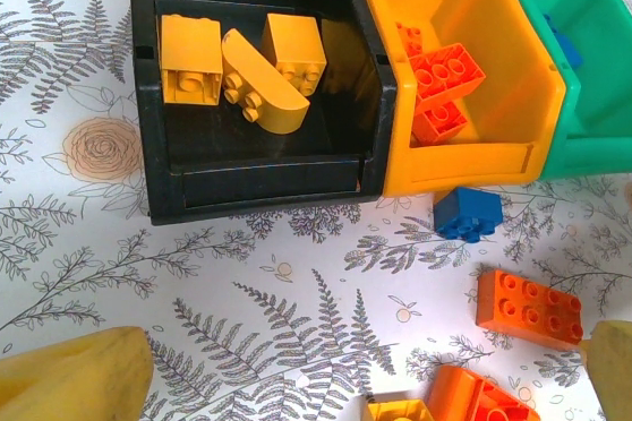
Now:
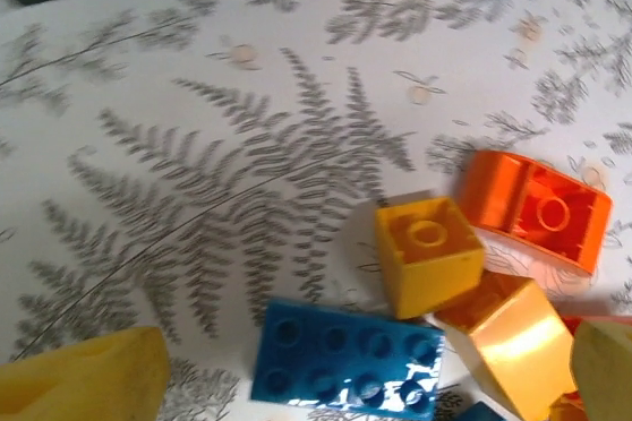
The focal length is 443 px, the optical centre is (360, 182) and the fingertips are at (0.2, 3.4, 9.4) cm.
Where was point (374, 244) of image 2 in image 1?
out of view
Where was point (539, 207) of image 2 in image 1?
[487, 416]
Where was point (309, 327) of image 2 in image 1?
out of view
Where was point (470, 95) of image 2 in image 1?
[439, 320]
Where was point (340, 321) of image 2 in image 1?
out of view
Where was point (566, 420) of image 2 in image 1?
out of view
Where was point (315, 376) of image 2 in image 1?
out of view
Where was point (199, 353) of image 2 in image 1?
out of view
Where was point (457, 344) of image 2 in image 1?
out of view
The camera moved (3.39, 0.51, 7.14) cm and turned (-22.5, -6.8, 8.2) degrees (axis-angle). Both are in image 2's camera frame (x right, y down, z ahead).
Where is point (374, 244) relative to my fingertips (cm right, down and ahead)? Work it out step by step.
Same point in image 1: out of view, so can't triangulate
Depth by eye ≈ 17.6 cm
Right of the camera = (x − centre x) × depth / focal length = (374 − 360) × 17.6 / 443 = 0.6 cm
Down from the camera = (y − centre y) × depth / focal length = (244 − 182) × 17.6 / 443 = 2.5 cm
Offset = (right, down, depth) − fingertips = (0.6, 2.5, 17.6) − (0.2, 3.4, 9.4) = (0.4, -0.9, 8.2) cm
Would closing now pinch that exact spot? no
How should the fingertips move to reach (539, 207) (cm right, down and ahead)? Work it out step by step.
Same point in image 1: (487, 416)
Lens distortion: small
With the camera's turn undone = (487, 416) rotated by (22.5, 6.8, -8.2) degrees = (548, 207)
Shift in x = 548 − 539 = 9 px, too small to triangulate
Depth by eye ≈ 17.0 cm
Right of the camera = (x − centre x) × depth / focal length = (539 − 360) × 17.0 / 443 = 6.9 cm
Down from the camera = (y − centre y) × depth / focal length = (207 − 182) × 17.0 / 443 = 1.0 cm
Offset = (right, down, depth) − fingertips = (6.9, 1.0, 17.0) − (0.2, 3.4, 9.4) = (6.7, -2.4, 7.6) cm
Would closing now pinch that exact spot? no
